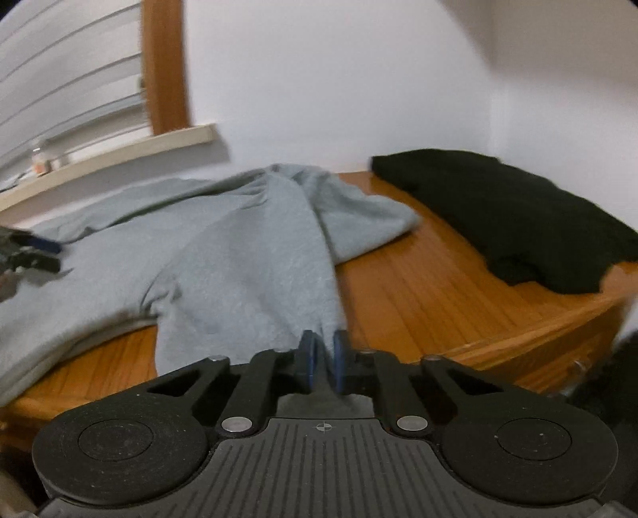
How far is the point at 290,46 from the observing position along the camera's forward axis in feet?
1.230

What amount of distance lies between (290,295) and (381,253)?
0.112 metres

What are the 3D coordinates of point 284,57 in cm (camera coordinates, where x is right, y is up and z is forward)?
(-6.2, 33.9, 38.4)

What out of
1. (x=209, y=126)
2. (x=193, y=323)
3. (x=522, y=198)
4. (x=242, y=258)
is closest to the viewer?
(x=193, y=323)

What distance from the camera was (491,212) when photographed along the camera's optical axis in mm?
302

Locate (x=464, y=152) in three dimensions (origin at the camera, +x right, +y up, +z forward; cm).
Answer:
(26.4, 22.5, 49.0)

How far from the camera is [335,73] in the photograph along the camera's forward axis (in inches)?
16.02

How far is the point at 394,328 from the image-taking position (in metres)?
0.185

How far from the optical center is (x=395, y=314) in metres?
0.195

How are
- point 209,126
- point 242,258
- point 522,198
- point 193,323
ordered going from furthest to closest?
point 209,126
point 522,198
point 242,258
point 193,323

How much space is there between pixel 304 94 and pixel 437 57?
24.5 centimetres

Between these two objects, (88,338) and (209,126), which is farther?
(209,126)

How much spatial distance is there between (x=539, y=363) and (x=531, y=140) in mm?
431

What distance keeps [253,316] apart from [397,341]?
0.087 m

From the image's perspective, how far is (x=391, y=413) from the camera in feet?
0.201

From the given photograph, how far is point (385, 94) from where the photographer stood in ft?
1.414

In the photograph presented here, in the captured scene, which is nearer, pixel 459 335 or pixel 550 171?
pixel 459 335

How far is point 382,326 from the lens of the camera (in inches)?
7.34

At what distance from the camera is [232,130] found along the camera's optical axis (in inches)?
17.10

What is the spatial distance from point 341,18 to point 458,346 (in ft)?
1.619

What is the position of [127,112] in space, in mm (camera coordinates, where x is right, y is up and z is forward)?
(-385, 312, 434)

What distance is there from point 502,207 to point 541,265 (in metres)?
0.121

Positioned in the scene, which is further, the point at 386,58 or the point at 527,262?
the point at 386,58
